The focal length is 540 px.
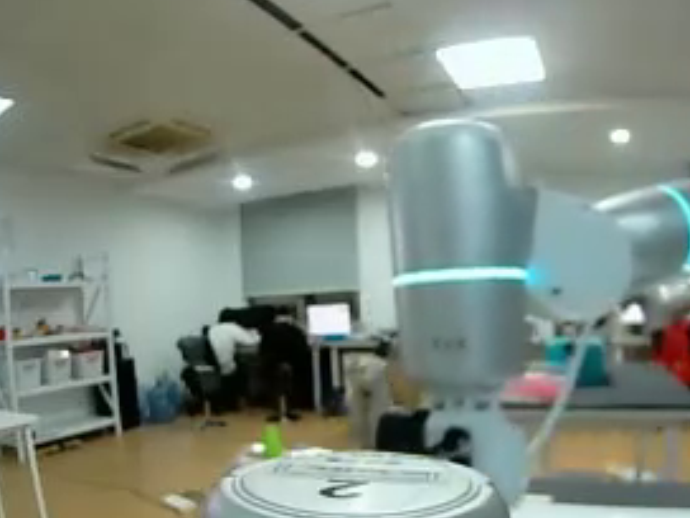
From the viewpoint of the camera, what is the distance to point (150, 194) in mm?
5457

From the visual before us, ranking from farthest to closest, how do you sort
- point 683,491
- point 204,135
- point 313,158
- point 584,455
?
point 313,158
point 204,135
point 584,455
point 683,491

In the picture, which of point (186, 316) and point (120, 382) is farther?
point (186, 316)

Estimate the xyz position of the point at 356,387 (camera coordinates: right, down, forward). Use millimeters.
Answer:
(84, 951, 3921)

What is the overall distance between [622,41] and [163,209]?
4.580 metres

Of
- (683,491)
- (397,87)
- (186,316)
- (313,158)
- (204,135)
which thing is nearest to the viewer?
(683,491)

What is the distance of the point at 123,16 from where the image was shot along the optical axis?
2463mm

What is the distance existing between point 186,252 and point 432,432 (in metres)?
5.624

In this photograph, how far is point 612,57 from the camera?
299.2 centimetres

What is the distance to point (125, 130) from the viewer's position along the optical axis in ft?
13.118

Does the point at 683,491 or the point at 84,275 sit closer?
the point at 683,491

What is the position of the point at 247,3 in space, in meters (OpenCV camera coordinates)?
(-0.501, -1.342, 2.542)

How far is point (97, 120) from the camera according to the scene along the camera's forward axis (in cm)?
370.5

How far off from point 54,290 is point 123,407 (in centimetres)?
132.0

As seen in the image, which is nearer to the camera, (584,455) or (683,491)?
(683,491)

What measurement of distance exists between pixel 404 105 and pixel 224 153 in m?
1.778

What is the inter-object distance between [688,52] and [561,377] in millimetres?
2481

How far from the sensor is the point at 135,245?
5234 millimetres

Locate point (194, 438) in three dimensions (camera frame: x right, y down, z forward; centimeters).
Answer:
(-132.7, 151.2, 435.1)

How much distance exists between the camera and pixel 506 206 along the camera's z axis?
0.363m

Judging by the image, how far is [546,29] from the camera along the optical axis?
278.3cm

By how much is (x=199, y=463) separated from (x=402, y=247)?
364.5 cm

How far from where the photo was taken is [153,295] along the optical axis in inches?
209.21
